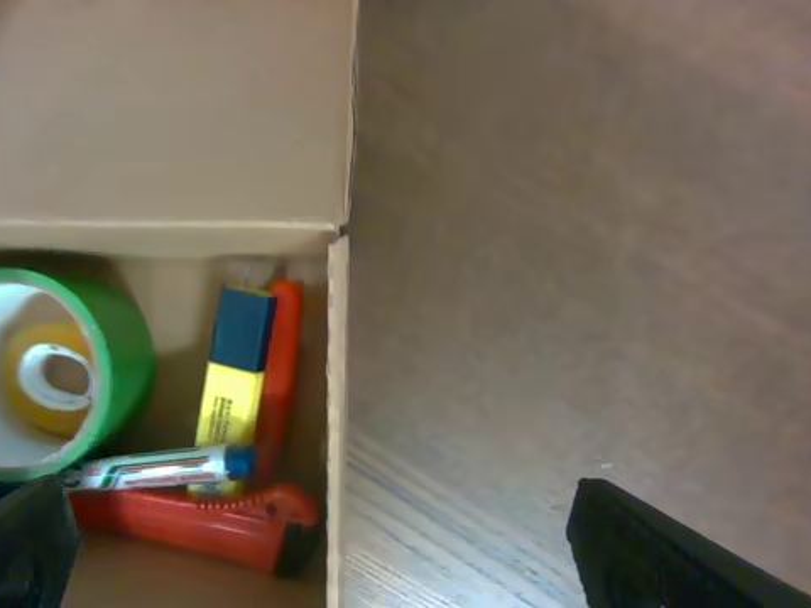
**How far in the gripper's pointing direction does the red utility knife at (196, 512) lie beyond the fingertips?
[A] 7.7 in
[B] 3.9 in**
B

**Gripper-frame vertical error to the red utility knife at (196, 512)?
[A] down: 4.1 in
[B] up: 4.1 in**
A

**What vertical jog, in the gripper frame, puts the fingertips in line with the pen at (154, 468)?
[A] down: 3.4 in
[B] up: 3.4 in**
A

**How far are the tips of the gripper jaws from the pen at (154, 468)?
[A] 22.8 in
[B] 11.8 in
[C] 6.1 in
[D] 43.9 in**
C

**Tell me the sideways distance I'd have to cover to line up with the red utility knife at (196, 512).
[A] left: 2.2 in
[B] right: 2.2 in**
A

